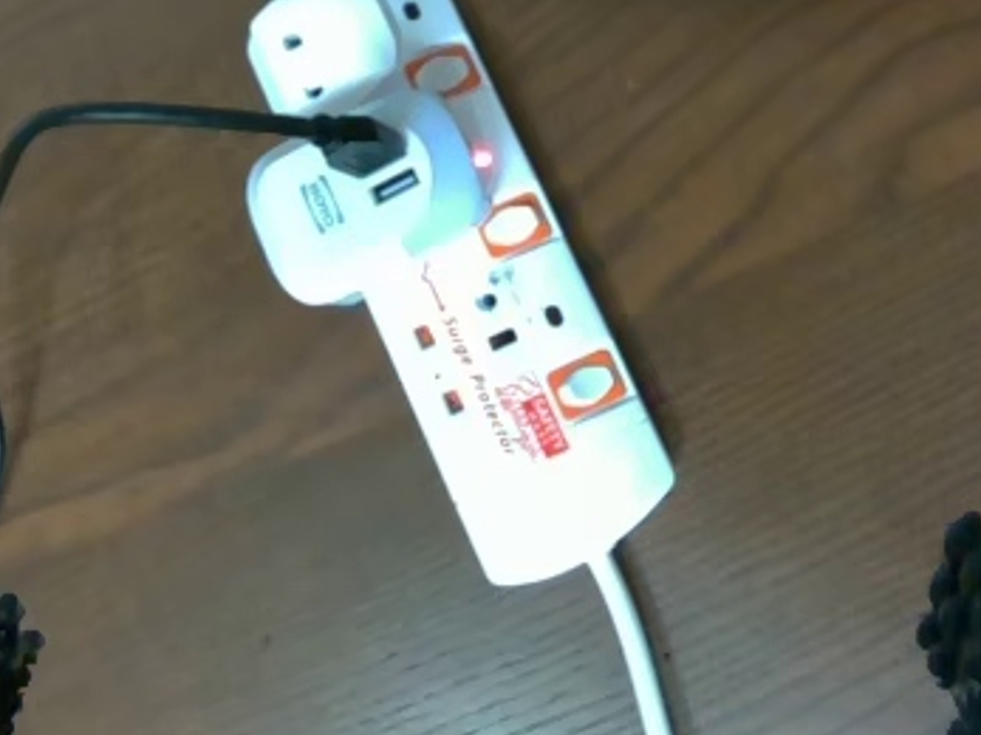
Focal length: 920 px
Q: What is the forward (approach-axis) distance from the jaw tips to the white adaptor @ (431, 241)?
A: Approx. 17.3 cm
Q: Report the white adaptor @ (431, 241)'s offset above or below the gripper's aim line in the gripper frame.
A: Down by 2.3 cm
